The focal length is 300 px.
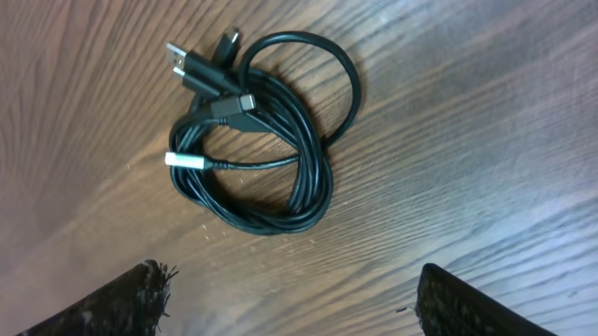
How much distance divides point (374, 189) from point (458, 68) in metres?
0.083

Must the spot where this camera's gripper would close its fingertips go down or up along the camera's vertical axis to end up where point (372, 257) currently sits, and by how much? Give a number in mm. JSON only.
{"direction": "down", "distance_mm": 29}

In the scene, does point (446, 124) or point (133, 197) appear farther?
point (133, 197)

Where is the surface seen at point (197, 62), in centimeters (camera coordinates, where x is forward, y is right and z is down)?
(17.3, -5.6, -6.0)

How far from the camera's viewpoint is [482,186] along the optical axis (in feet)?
0.561

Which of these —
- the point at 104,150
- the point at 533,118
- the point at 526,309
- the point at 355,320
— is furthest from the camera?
the point at 104,150

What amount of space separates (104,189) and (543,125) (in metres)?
0.346

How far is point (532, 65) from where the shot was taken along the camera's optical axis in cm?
14.5

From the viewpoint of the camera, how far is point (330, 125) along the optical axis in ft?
0.626

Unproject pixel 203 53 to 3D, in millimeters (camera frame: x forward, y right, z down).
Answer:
(205, -63, -77)

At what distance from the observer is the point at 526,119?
15.3cm

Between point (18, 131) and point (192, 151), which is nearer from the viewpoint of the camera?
point (192, 151)

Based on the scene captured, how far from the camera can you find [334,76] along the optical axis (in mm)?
179

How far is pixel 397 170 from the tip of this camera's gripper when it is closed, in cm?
11.4

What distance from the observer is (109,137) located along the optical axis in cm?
26.7

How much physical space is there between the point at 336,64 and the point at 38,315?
0.578m

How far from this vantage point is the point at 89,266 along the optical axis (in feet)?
1.163

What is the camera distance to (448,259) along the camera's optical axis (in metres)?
0.193

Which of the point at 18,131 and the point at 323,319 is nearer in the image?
the point at 323,319

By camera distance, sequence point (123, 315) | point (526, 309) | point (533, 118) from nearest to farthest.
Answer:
point (123, 315) < point (533, 118) < point (526, 309)

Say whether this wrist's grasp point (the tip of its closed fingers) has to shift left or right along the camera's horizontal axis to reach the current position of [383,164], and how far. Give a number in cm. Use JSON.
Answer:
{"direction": "right", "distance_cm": 5.4}

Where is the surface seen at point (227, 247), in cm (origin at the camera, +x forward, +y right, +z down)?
(26.1, -5.9, 7.0)

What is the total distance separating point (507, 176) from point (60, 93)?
352 millimetres

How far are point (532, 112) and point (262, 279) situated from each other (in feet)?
0.726

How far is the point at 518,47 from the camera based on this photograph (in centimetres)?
14.4

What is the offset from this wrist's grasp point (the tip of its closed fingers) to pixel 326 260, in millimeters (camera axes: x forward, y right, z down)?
(133, 23, 36)

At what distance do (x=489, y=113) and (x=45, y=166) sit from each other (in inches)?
15.76
